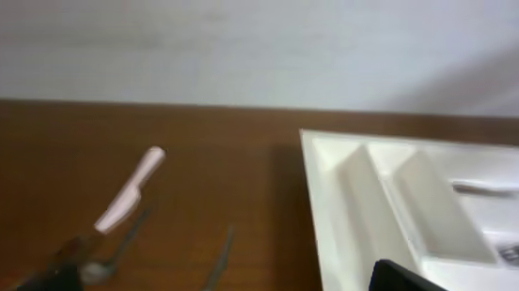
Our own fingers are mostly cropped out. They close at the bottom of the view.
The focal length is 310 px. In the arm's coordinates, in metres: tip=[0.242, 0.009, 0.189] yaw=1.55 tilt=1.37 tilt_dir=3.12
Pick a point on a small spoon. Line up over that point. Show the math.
Small spoon: at (97, 271)
Spot straight below the gripper: below the picture
Error right in the picture ≈ -0.130 m
Error up in the picture ≈ 0.129 m
Picture right, in the arm's axes = (cos(yaw), sin(yaw)) = (cos(1.55), sin(1.55)) = (0.021, 1.000)
Picture up, in the arm's axes = (-sin(yaw), cos(yaw)) = (-1.000, 0.021)
Move = error right · picture right + error up · picture up = -0.130 · (0.021, 1.000) + 0.129 · (-1.000, 0.021) = (-0.132, -0.127) m
Target = tip + move = (0.242, 0.009) + (-0.132, -0.127) = (0.110, -0.118) m
Length of the move = √((-0.132)² + (-0.127)²) = 0.183 m
Lined up before the move (within 0.02 m)? 0.183 ≥ 0.02, so no
